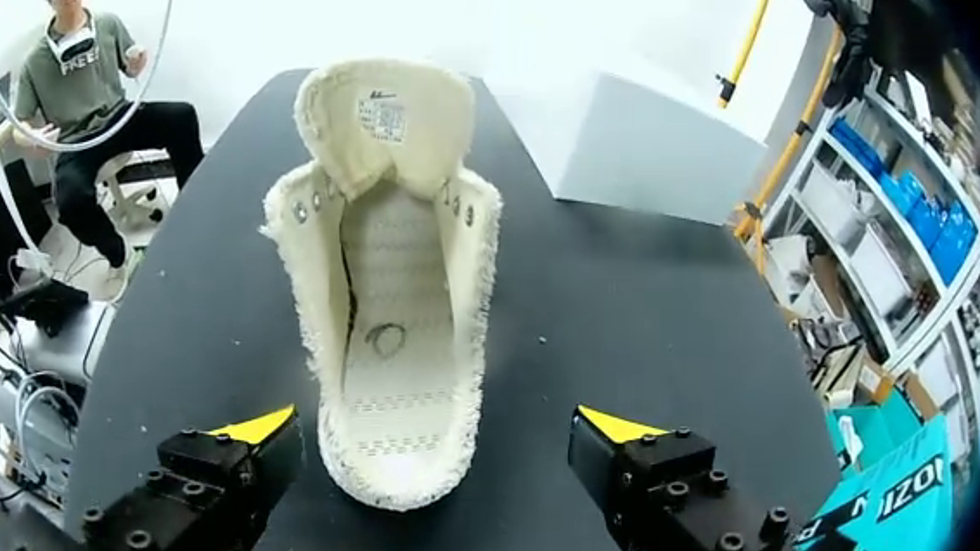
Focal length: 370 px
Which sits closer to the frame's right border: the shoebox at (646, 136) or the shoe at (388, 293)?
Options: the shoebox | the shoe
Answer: the shoebox
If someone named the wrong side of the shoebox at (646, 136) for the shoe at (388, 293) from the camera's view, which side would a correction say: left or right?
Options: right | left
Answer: left
